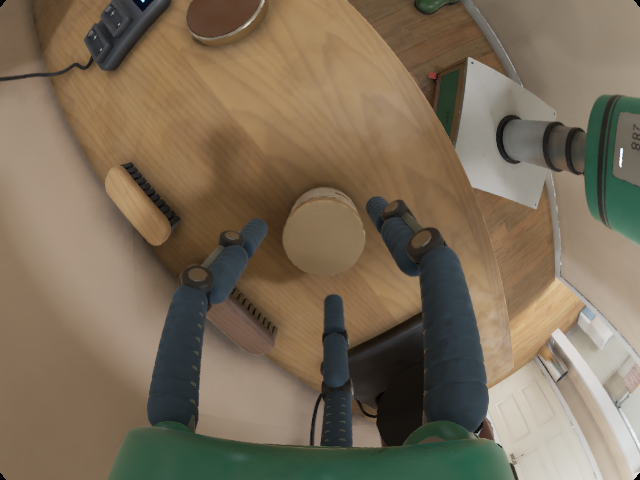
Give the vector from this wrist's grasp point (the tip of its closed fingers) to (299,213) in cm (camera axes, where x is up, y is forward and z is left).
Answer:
(3.1, 1.8, 1.7)

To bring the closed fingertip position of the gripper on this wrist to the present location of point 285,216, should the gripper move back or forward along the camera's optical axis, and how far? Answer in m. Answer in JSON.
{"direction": "forward", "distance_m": 0.076}

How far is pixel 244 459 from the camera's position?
0.02 m

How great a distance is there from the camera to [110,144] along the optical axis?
0.20 m

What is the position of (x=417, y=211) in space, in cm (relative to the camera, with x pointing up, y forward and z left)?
(3.0, 23.7, -10.3)

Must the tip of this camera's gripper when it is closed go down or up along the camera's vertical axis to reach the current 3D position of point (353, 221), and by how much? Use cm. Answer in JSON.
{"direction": "up", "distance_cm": 2.5}

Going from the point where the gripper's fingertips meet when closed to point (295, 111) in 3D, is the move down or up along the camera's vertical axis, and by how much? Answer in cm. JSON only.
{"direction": "up", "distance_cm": 13.0}

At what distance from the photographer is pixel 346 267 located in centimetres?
20.5

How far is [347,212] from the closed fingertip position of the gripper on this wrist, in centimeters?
4.2

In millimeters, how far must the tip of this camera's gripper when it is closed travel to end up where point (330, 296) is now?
43

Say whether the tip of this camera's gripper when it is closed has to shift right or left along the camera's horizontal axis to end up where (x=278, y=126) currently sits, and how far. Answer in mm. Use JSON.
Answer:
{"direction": "left", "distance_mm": 40}

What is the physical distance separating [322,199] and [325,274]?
0.07 m

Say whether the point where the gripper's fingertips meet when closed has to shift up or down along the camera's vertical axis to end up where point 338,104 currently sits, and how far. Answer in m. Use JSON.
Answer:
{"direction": "up", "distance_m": 0.136}

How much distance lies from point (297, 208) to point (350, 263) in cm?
6.5

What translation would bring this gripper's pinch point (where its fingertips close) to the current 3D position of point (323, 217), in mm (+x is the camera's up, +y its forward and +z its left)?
(28, 19, -1)

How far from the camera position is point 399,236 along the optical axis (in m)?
0.10

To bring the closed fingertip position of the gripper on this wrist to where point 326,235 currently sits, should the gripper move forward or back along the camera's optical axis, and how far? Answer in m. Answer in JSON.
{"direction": "forward", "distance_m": 0.026}

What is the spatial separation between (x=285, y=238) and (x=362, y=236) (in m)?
0.06

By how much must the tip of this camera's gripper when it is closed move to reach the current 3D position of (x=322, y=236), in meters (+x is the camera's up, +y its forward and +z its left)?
(0.013, 0.026, -0.001)

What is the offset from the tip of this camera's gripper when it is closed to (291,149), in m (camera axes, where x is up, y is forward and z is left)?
(0.096, 0.047, 0.028)
